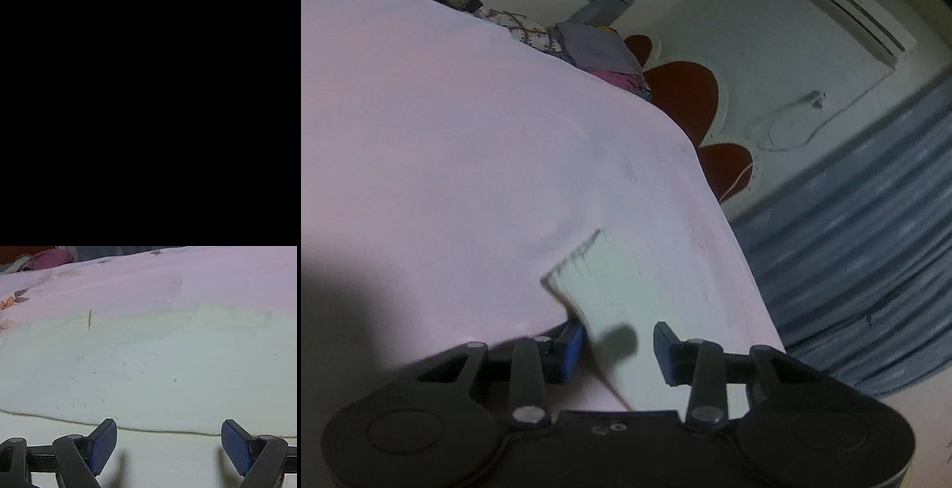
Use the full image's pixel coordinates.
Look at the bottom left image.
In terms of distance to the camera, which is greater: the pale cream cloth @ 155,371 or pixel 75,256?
pixel 75,256
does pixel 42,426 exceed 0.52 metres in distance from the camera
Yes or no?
no
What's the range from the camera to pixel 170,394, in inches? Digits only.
9.4
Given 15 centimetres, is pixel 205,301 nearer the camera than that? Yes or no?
no
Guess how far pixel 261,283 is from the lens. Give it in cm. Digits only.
35.4
